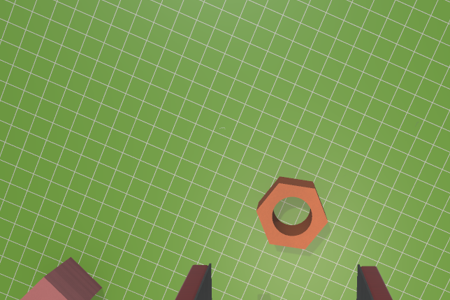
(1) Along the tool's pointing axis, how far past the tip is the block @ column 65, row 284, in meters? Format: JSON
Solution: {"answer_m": 0.075}
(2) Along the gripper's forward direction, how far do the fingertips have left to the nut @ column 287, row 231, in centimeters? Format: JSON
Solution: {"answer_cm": 8.3}
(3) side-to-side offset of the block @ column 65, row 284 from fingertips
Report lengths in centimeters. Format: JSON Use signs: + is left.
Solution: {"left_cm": 13.6}
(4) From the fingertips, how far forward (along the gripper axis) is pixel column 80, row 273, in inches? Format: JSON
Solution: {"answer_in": 3.6}
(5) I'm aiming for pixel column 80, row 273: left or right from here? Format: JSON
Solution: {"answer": "left"}
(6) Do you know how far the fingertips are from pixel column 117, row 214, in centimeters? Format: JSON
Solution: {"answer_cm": 14.9}
